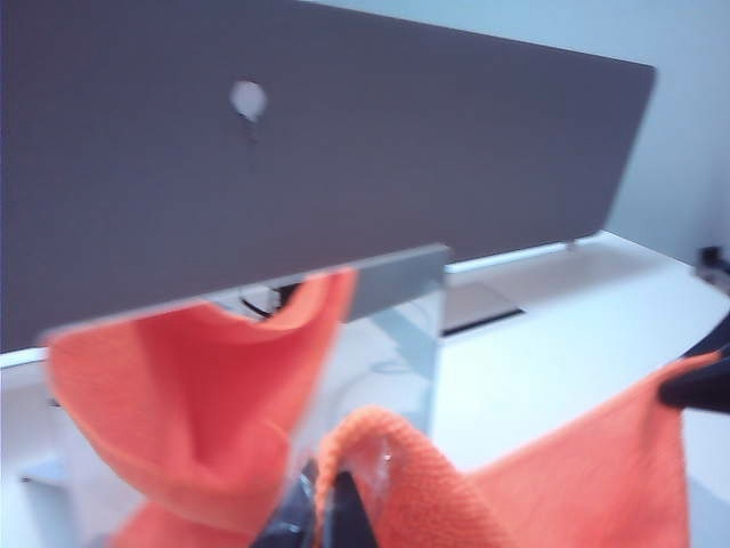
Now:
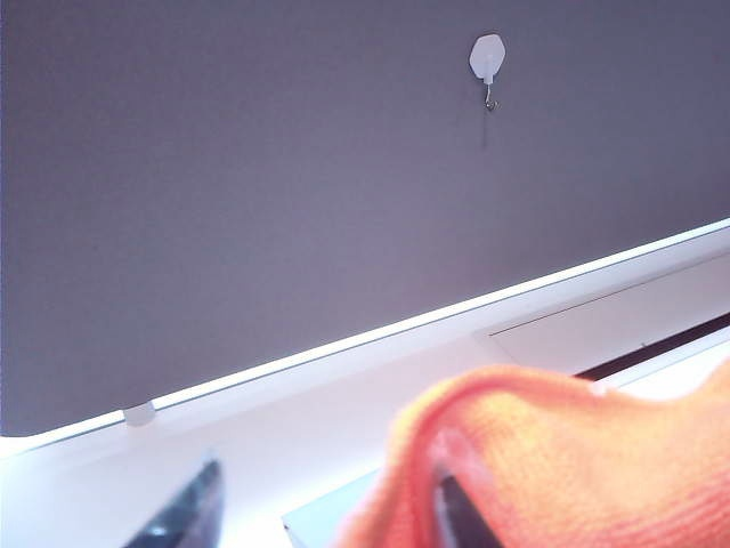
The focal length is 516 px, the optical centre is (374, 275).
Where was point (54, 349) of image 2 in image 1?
out of view
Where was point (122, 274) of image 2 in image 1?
out of view
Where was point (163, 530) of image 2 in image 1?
on the gripper
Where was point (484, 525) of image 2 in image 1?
on the gripper
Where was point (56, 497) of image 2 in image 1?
out of view
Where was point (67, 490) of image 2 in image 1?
out of view
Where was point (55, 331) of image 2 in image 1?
out of view
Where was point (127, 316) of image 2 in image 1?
out of view
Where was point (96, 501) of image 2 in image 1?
out of view
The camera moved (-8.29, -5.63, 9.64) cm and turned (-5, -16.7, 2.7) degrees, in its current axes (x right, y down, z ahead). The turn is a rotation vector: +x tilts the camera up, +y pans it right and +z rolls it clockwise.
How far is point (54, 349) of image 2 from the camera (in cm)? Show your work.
Same point in image 1: out of view, so can't triangulate
Depth by eye ≈ 36.4 cm
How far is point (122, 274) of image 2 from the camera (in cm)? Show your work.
Same point in image 1: out of view, so can't triangulate
Depth by eye ≈ 35.8 cm
